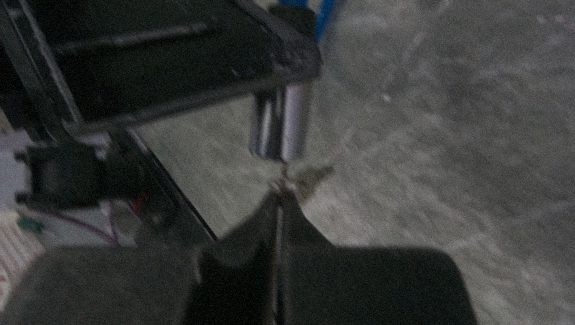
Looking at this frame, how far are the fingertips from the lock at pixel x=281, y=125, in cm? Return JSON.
{"result_cm": 4.7}

